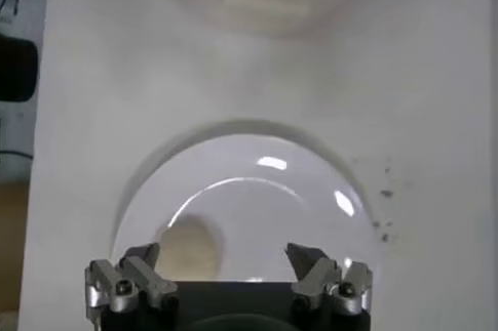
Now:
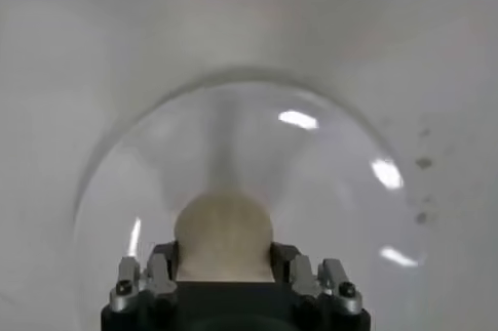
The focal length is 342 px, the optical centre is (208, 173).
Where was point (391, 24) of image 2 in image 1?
[360, 83]
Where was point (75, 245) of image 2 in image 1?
[114, 254]
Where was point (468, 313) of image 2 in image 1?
[425, 316]
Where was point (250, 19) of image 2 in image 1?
[247, 83]
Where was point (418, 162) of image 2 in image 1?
[383, 192]
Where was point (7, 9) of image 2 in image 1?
[66, 77]
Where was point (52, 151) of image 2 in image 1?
[97, 183]
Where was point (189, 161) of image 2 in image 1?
[199, 192]
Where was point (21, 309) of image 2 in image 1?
[71, 303]
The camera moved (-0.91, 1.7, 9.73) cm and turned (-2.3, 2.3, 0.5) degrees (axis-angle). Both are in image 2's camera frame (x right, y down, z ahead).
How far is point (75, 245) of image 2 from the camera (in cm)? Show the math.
Match in image 1: (114, 254)
Lens distortion: small
Corrected for the turn = (114, 254) rotated by (2.3, -2.3, -0.5) degrees = (101, 241)
Shift in x = 101 − 75 = 26 px
Pixels from centre = 101 − 208 = -107 px
Depth = (focal length × move right − pixels from centre × move ahead) ÷ shift = (342 × (-0.91) − (-107) × 9.73) ÷ 26 = (-311.22 − (-1041.11)) ÷ 26 = 729.89 ÷ 26 = 28.1 cm
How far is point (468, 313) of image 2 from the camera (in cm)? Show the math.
Match in image 1: (425, 316)
Lens distortion: small
Corrected for the turn = (425, 316) rotated by (2.3, -2.3, -0.5) degrees = (404, 295)
Shift in x = 404 − 468 = -64 px
Pixels from centre = 404 − 208 = 196 px
Depth = (focal length × move right − pixels from centre × move ahead) ÷ shift = (342 × (-0.91) − 196 × 9.73) ÷ (-64) = (-311.22 − 1907.08) ÷ (-64) = -2218.3 ÷ (-64) = 34.7 cm
